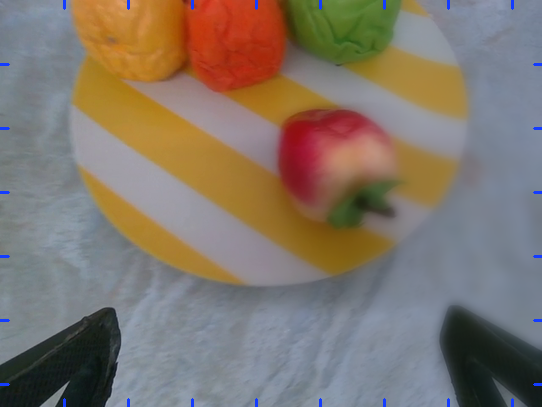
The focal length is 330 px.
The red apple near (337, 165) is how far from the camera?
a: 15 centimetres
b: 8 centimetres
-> a
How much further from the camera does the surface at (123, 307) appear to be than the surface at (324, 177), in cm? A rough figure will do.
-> 3 centimetres
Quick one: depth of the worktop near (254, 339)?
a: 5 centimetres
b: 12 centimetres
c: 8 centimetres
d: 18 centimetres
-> d
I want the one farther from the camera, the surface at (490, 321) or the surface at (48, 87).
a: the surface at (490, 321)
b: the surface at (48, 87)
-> b
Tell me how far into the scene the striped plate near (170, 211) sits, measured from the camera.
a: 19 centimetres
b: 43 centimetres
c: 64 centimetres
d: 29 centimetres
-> a
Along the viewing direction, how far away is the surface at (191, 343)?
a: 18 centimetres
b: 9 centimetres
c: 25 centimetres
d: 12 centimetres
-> a
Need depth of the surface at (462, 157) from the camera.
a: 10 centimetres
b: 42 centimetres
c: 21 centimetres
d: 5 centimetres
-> c
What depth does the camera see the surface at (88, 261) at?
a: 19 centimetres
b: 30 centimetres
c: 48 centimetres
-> a
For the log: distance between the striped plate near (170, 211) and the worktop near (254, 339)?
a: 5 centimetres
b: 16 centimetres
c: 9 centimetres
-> c
